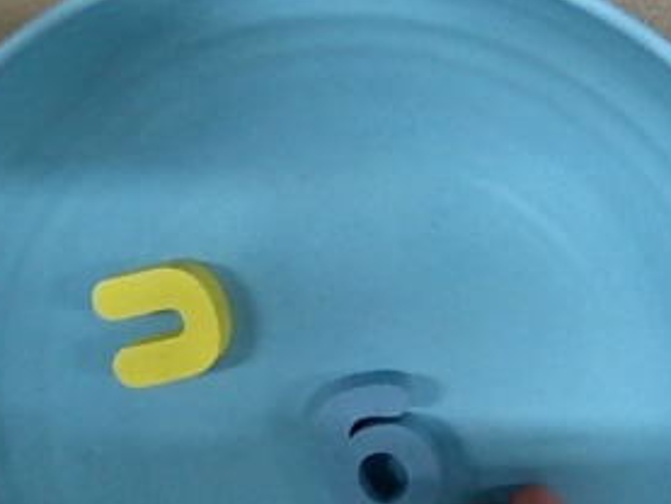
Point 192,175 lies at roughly 19.3 cm from the camera.
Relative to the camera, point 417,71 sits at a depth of 18.0 cm.
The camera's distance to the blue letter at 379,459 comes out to 20.1 cm.
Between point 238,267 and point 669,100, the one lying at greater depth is point 238,267.
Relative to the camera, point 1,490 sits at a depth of 21.1 cm.
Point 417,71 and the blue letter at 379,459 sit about 8.2 cm from each other.
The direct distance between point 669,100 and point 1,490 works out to 16.0 cm.
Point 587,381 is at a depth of 19.2 cm.
